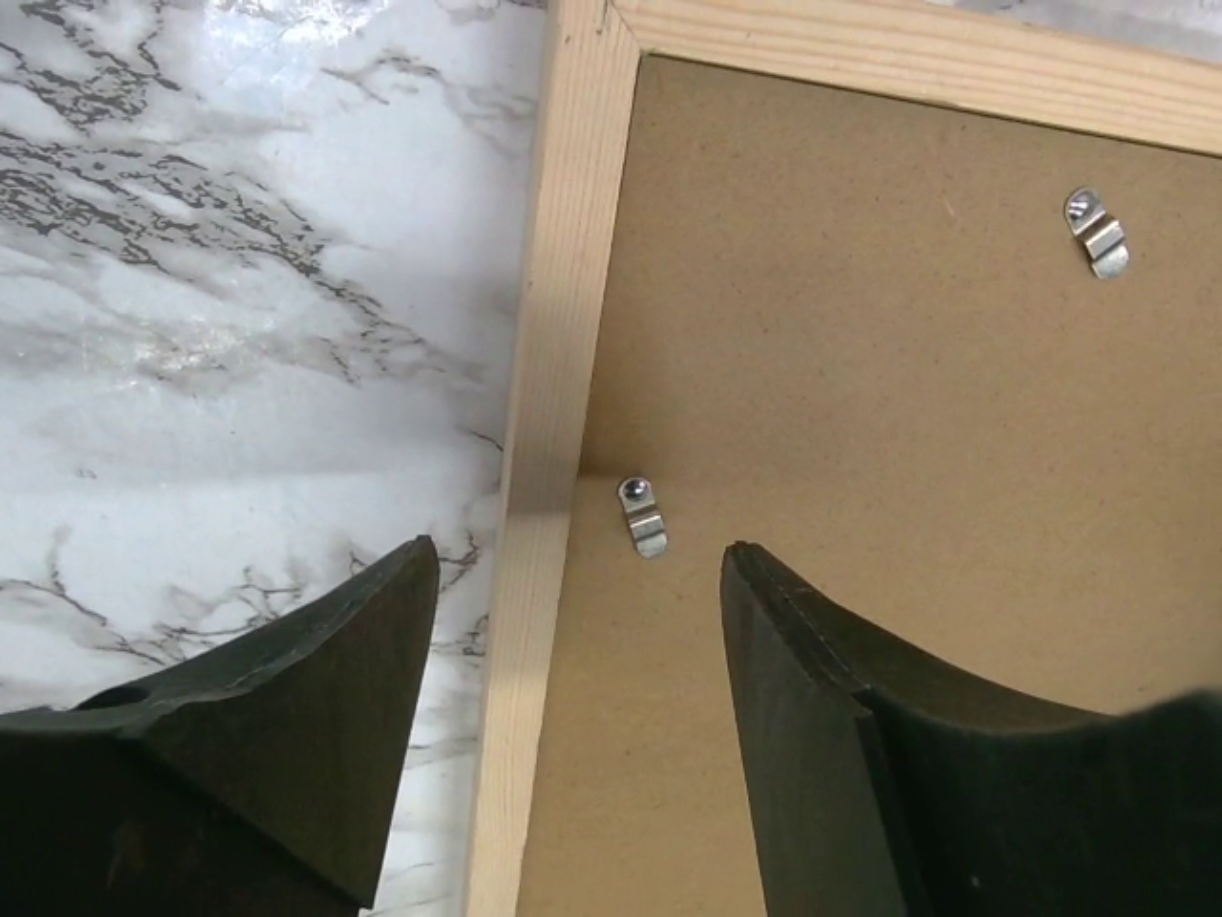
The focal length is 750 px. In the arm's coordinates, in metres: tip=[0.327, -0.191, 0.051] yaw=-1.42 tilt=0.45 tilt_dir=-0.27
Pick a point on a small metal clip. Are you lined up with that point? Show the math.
Small metal clip: at (1100, 234)
Where the gripper would land: (563, 490)
Gap right in the image ≈ 0.124 m
Gap up in the image ≈ 0.054 m
Image right, in the arm's axes = (cos(yaw), sin(yaw)) = (cos(-1.42), sin(-1.42)) = (0.150, -0.989)
Image up, in the arm's axes = (-sin(yaw), cos(yaw)) = (0.989, 0.150)
Move = gap right × image right + gap up × image up = 0.124 × (0.150, -0.989) + 0.054 × (0.989, 0.150) = (0.072, -0.115) m
New position = tip + move = (0.327, -0.191) + (0.072, -0.115) = (0.399, -0.306) m
Distance to move = √(0.072² + (-0.115)²) = 0.136 m
Lined up (within 0.02 m)? 0.136 ≥ 0.02, so no
